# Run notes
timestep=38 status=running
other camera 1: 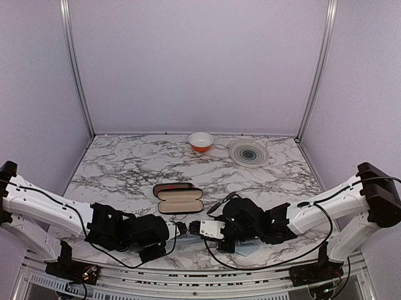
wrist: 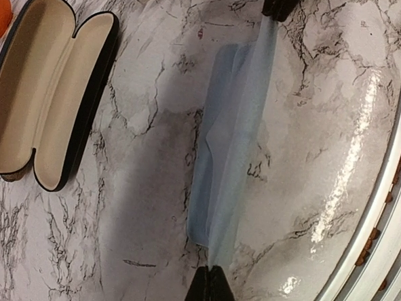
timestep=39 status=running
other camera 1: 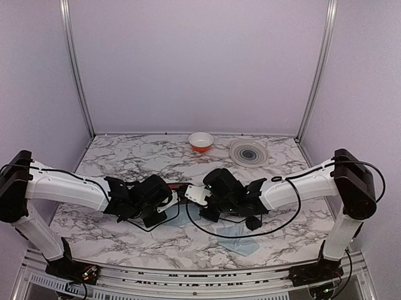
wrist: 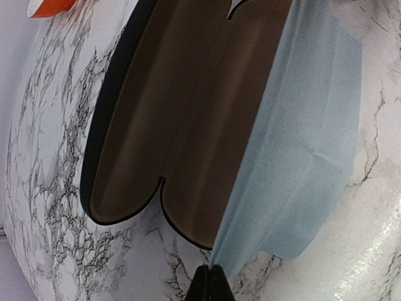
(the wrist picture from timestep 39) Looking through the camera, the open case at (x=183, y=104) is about thirteen centimetres away.
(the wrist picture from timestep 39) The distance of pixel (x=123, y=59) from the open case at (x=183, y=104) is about five centimetres.
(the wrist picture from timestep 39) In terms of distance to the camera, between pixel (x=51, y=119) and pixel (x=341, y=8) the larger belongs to pixel (x=51, y=119).
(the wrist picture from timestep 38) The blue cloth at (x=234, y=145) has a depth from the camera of thirteen centimetres.
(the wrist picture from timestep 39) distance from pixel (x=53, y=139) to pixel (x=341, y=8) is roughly thirty-three centimetres
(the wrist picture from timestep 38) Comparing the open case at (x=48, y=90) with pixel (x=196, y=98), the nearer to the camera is pixel (x=196, y=98).
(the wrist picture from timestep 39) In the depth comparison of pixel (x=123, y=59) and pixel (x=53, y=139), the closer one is pixel (x=123, y=59).
